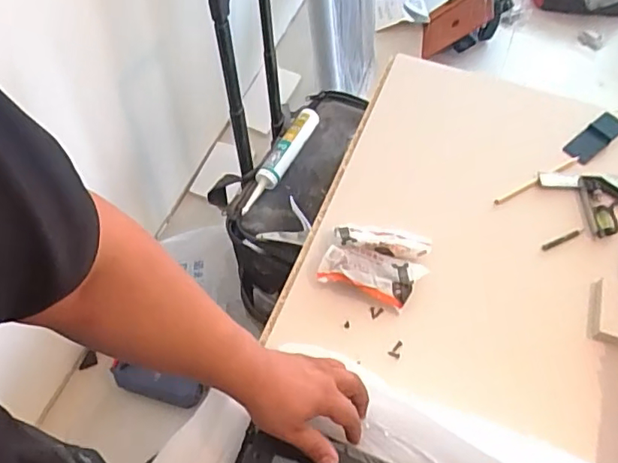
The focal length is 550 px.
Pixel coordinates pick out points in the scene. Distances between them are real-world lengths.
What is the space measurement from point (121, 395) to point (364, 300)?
2.972ft

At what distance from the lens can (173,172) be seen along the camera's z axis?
1.690m

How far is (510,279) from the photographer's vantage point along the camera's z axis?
2.532 ft

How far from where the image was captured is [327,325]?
0.715m

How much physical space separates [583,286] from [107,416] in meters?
1.118

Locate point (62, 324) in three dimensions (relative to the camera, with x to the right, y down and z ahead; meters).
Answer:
(-0.180, 0.068, 0.388)

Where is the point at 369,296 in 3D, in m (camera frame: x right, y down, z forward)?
(0.078, 0.085, 0.729)

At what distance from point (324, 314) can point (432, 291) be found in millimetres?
146

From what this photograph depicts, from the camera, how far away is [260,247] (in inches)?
45.87

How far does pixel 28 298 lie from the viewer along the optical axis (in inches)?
11.40

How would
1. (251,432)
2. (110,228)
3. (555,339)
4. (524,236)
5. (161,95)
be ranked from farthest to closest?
(161,95) > (524,236) > (555,339) > (251,432) > (110,228)

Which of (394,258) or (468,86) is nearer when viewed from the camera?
(394,258)

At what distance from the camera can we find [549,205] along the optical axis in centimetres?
86.1

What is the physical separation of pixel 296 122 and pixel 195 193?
0.535 meters

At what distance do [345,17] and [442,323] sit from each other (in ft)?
4.276

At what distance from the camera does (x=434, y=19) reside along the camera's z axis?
2436 mm

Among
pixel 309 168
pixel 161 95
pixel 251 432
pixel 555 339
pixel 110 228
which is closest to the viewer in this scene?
pixel 110 228

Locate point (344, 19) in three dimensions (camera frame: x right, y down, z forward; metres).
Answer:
(0.109, -0.672, 1.757)

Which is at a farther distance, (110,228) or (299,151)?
(299,151)

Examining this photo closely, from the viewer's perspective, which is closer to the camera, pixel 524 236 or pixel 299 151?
pixel 524 236

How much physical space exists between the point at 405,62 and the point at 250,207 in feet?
1.456

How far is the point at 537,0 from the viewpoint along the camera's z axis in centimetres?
258.0

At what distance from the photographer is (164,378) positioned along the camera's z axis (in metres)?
1.317
